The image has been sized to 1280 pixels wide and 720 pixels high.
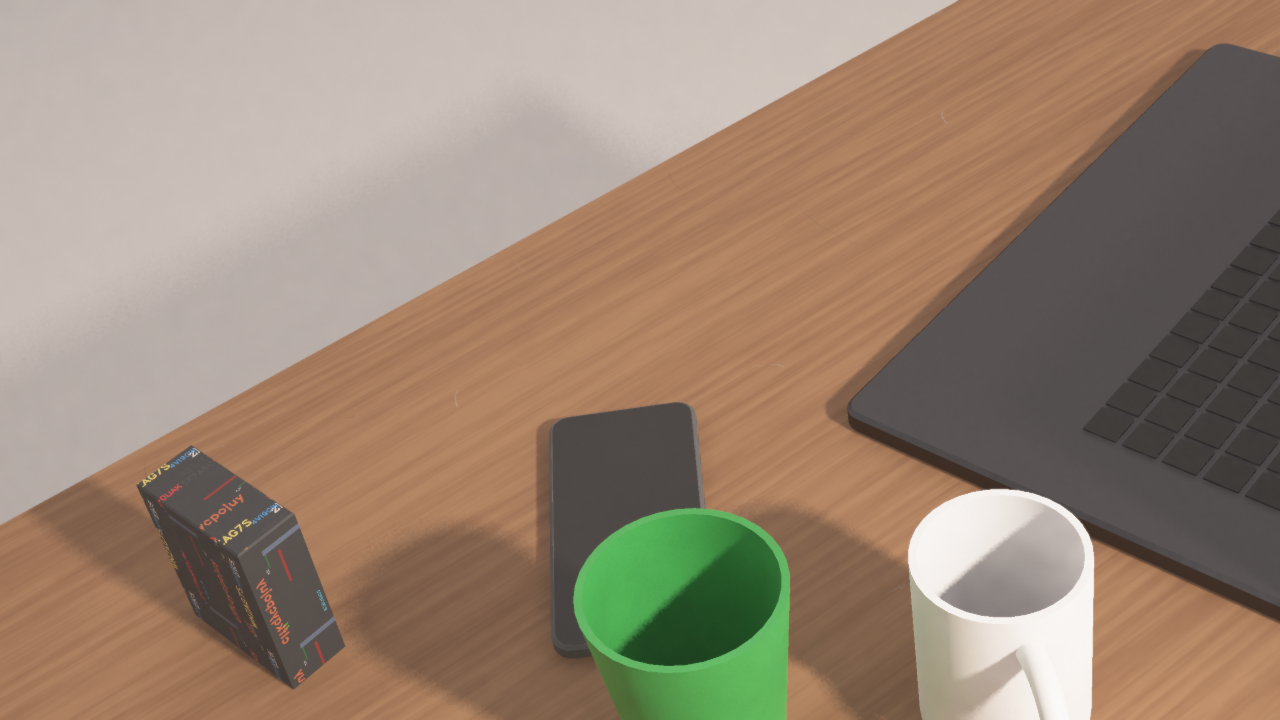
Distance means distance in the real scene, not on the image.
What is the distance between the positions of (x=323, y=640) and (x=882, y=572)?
0.238 m

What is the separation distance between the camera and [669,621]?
0.709 m

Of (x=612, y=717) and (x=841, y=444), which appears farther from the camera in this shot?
(x=841, y=444)

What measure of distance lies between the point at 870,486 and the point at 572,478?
0.134 metres

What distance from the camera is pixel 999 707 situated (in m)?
0.674

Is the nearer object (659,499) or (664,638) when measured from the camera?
(664,638)

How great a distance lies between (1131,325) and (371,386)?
36.9cm

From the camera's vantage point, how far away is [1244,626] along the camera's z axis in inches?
28.87

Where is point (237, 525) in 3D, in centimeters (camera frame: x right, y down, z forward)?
(-16.1, 6.6, 74.1)

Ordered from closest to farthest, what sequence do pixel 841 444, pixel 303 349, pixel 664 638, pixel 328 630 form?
pixel 664 638
pixel 328 630
pixel 841 444
pixel 303 349

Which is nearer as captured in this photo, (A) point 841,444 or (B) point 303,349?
(A) point 841,444

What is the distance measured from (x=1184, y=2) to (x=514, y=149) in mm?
1233

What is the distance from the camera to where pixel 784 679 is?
67.1 centimetres

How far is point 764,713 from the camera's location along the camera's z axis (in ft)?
2.180

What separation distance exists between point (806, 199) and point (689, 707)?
41.0 centimetres

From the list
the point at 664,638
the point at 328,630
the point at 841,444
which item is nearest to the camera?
the point at 664,638

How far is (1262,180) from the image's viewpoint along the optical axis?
92.5cm

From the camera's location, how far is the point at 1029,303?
2.889 ft

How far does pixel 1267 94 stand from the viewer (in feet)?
3.211

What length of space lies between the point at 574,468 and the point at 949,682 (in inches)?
9.11

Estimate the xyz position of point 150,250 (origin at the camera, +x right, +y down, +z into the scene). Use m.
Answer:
(-0.574, -0.128, 2.172)

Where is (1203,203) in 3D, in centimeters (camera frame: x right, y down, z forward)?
(27.9, -7.8, 91.8)

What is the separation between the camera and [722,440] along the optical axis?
85.8cm
